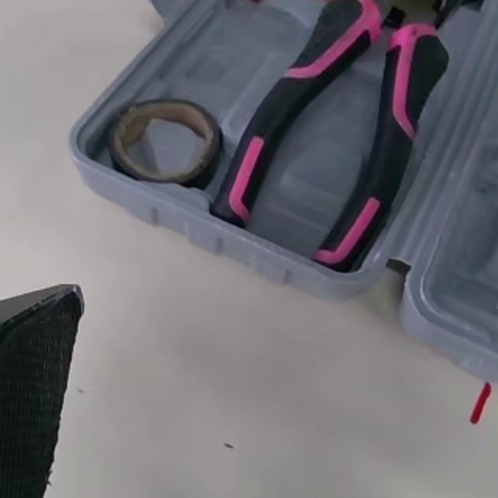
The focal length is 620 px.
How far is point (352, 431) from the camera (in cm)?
18.8
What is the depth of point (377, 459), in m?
0.18
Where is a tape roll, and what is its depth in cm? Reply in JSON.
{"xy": [130, 127], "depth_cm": 23.3}
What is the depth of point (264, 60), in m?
0.26
